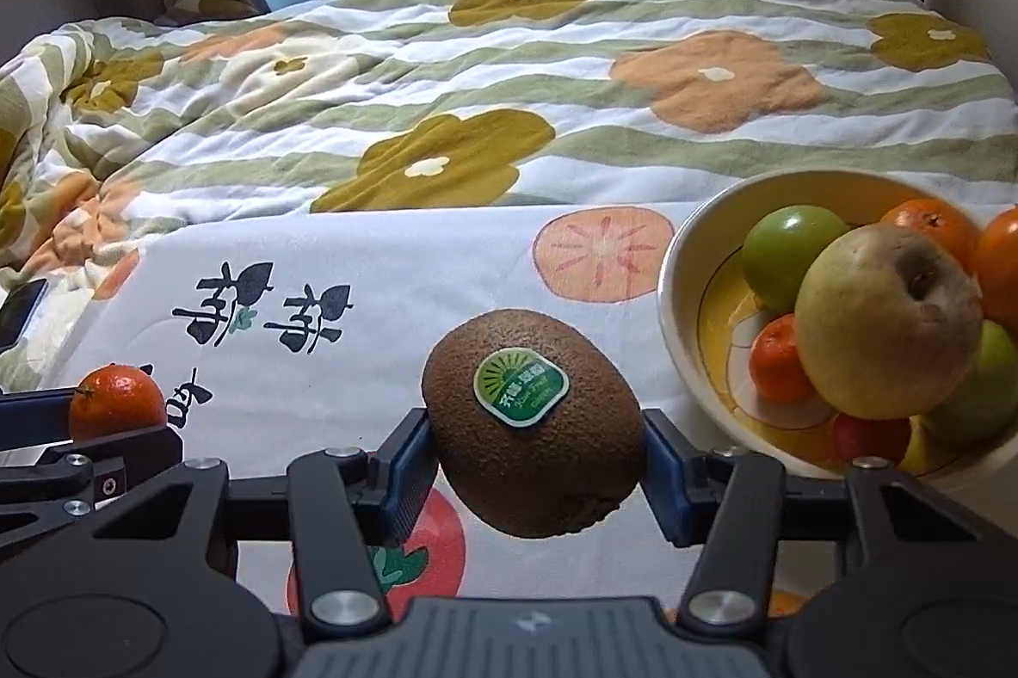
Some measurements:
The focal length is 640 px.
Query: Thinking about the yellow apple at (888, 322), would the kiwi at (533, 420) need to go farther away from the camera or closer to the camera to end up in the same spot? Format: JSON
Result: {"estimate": "farther"}
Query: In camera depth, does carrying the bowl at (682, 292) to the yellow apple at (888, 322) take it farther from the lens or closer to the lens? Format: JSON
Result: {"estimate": "closer"}
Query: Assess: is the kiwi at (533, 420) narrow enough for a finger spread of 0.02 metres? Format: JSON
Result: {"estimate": false}
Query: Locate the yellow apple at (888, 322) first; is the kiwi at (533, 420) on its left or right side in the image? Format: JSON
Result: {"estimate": "left"}
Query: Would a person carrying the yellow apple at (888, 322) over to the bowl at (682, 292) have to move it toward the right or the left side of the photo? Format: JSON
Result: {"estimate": "left"}
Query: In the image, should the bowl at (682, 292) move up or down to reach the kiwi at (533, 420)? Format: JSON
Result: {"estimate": "down"}
